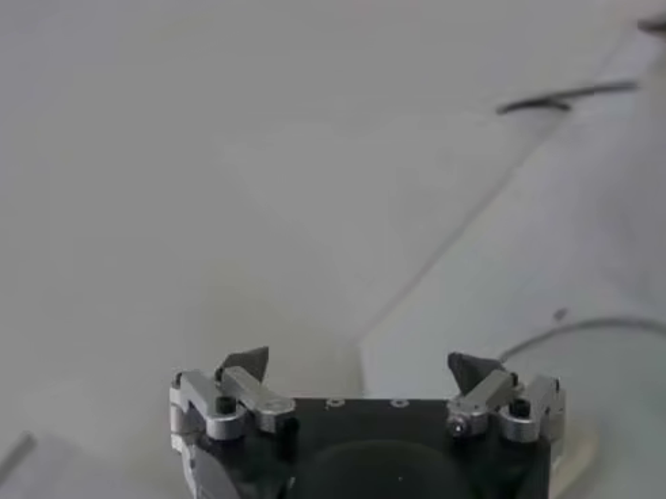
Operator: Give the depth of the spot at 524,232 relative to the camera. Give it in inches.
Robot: 20.6 in
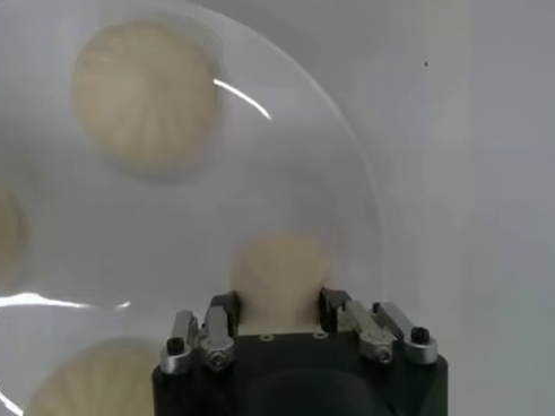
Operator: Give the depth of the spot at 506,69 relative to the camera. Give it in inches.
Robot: 12.7 in
